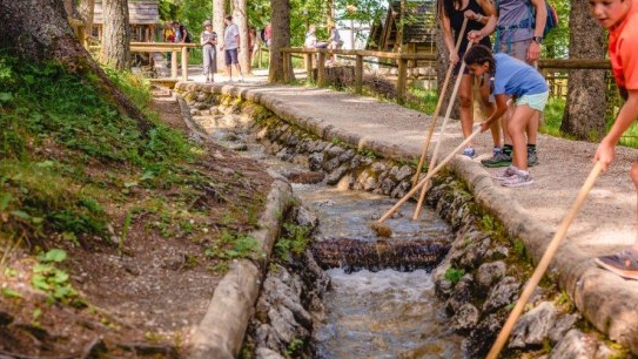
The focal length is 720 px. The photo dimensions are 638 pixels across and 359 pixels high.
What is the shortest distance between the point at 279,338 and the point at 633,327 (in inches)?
74.2

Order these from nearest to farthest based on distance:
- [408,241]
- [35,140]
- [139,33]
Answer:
[35,140], [408,241], [139,33]

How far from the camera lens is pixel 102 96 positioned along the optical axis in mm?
6635

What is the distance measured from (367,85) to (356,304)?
536 inches

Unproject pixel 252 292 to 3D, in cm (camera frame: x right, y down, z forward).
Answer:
(-37, 64, 405)

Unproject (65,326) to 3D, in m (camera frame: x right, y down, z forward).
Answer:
(-1.05, 0.61, 3.03)

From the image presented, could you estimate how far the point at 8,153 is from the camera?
14.6 feet

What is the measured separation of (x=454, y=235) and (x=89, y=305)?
3797mm

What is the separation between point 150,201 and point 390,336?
1.89 meters

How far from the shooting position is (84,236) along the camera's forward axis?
13.0 ft

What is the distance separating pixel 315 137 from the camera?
10729 millimetres

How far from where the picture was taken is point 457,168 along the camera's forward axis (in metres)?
7.32

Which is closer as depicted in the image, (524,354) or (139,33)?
(524,354)

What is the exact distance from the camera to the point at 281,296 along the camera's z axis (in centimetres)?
452

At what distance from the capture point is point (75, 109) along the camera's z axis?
6.19 metres

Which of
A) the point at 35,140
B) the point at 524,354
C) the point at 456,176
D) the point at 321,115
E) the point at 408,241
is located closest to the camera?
the point at 524,354

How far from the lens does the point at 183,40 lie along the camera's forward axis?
1178 inches

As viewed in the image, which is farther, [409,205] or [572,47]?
[572,47]

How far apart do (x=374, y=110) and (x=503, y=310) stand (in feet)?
28.3

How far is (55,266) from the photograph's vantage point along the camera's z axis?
11.5 feet

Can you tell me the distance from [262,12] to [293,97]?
104ft

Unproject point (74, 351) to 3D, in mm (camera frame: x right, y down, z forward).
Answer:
(-960, 678, 2870)

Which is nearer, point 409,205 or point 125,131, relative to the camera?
point 125,131
